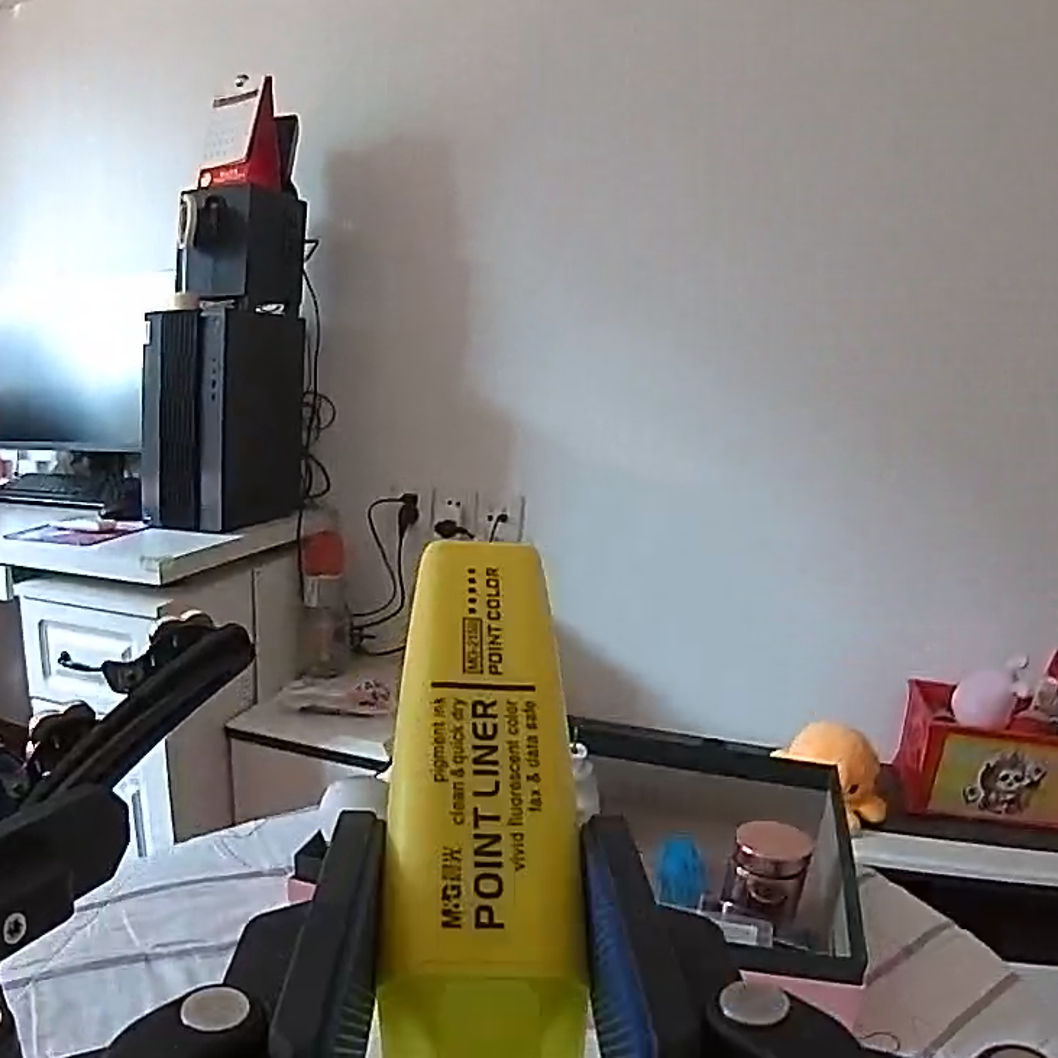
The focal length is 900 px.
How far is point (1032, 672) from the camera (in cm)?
138.4
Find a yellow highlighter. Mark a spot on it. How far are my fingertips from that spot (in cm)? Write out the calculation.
Where the fingertips would meet: at (483, 863), depth ≈ 12.9 cm
Yellow highlighter: at (479, 896), depth ≈ 10.5 cm
Ahead = object depth - fingertip depth = 10.5 - 12.9 = -2.4 cm
Right of the fingertips ≈ -0.1 cm
Down from the fingertips ≈ -0.3 cm
Total distance = √(ahead² + right² + down²) = √((-2.4)² + (-0.1)² + (-0.3)²) = 2.4 cm
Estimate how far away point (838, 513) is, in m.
1.45
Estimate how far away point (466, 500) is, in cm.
164.7
